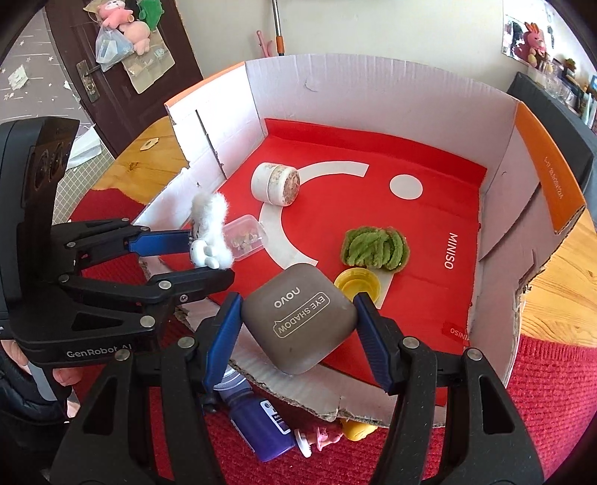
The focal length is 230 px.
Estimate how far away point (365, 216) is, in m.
0.187
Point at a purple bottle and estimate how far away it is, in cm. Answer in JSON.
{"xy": [261, 427], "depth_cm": 9.4}
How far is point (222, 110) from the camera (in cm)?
20.7
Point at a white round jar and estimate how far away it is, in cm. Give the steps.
Pixel: (276, 183)
Opposite edges: (251, 179), (299, 189)
Size in the image = √((299 - 251)² + (189 - 179)²) = 49 px
True size ≈ 4.2 cm
Depth = focal length · true size / size in the image = 230 · 4.2 / 49 = 19.7 cm
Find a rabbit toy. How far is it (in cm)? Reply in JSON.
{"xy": [211, 228], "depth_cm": 12.8}
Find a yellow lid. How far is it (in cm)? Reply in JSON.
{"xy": [358, 285], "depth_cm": 14.8}
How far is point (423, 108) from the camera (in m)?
0.157
